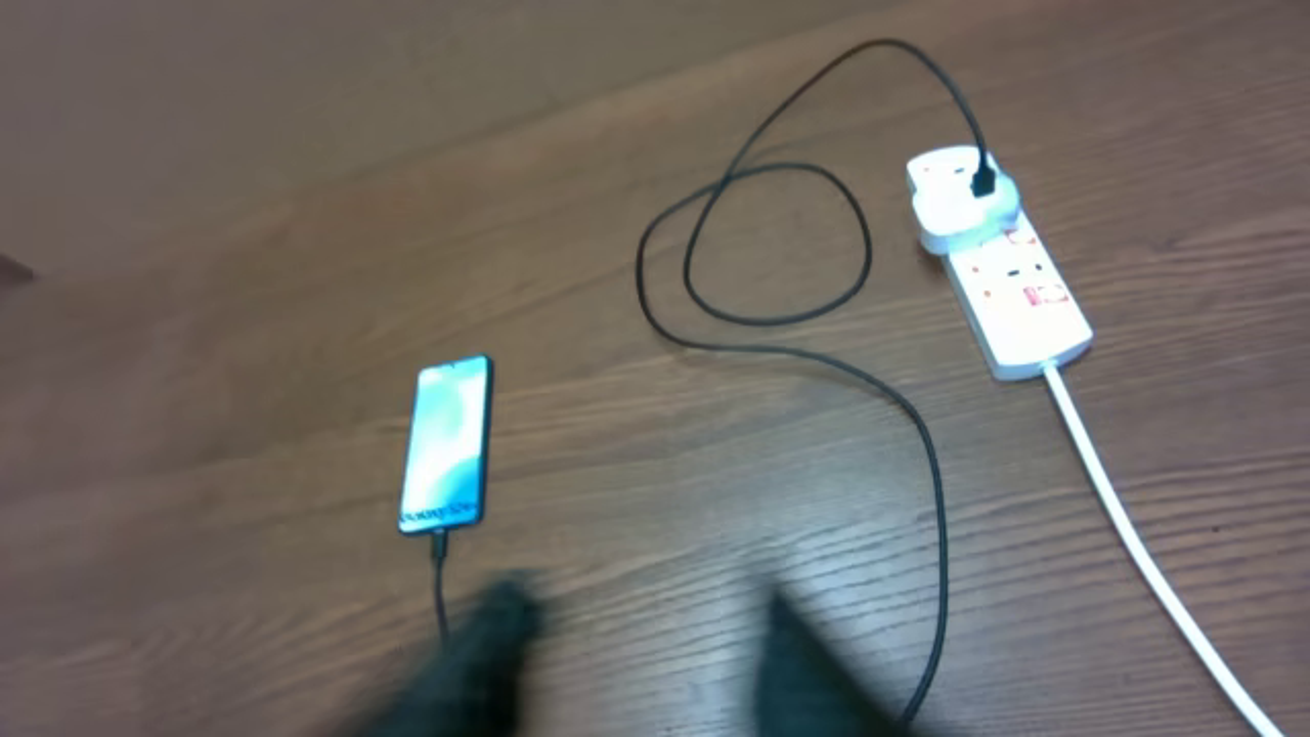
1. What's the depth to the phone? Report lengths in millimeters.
The distance from the camera to the phone is 547 mm.
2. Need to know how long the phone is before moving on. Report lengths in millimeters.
The longest visible dimension of the phone is 155 mm.
